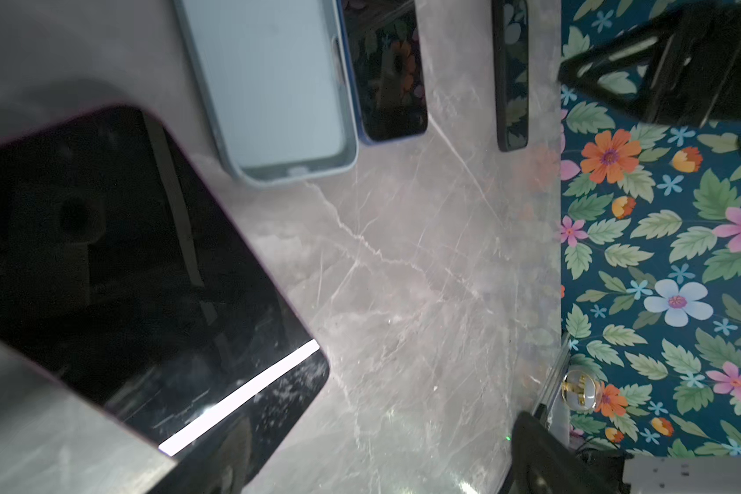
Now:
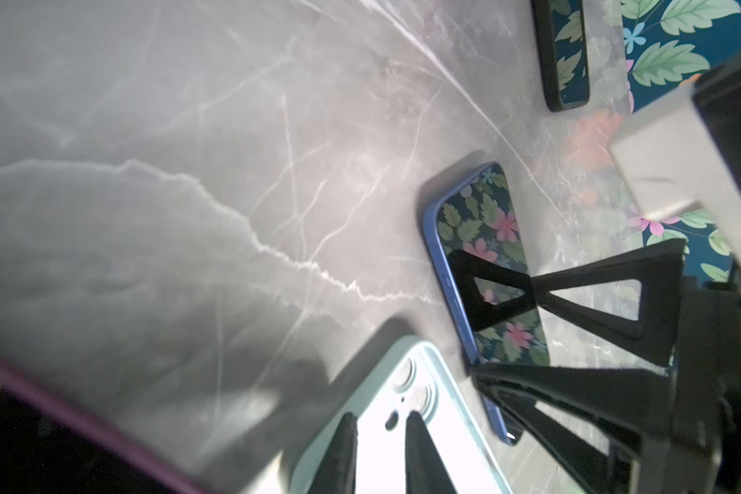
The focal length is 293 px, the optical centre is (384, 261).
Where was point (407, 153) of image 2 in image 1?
[411, 178]
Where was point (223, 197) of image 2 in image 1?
[327, 198]
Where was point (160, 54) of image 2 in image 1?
[309, 125]
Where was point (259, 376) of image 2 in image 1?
[334, 294]
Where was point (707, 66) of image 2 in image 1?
[612, 125]
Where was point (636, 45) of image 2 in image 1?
[570, 100]
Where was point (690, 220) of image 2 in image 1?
[594, 237]
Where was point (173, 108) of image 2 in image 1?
[311, 152]
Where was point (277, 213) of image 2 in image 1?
[348, 208]
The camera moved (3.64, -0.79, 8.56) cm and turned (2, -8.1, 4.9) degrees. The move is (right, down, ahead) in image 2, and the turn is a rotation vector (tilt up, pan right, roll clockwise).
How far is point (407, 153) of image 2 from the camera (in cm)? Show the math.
Same point in image 1: (411, 178)
Lens distortion: small
With the camera's turn undone = (411, 178) rotated by (-2, 8.1, -4.9) degrees = (446, 183)
Parallax in x = 446 - 407 = 39 px
Pixels from centre = 446 - 384 = 62 px
Depth = (focal length · move right - pixels from centre · move ahead) / parallax = (293 · 3.64 - 62 · 8.56) / 39 = (1066.52 - 530.72) / 39 = 535.8 / 39 = 13.7 cm
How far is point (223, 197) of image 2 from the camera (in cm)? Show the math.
Same point in image 1: (327, 198)
Lens distortion: small
With the camera's turn undone = (327, 198) rotated by (-2, 8.1, -4.9) degrees = (365, 213)
Parallax in x = 365 - 223 = 142 px
Pixels from centre = 365 - 384 = -19 px
Depth = (focal length · move right - pixels from centre · move ahead) / parallax = (293 · 3.64 - (-19) · 8.56) / 142 = (1066.52 - (-162.64)) / 142 = 1229.16 / 142 = 8.7 cm
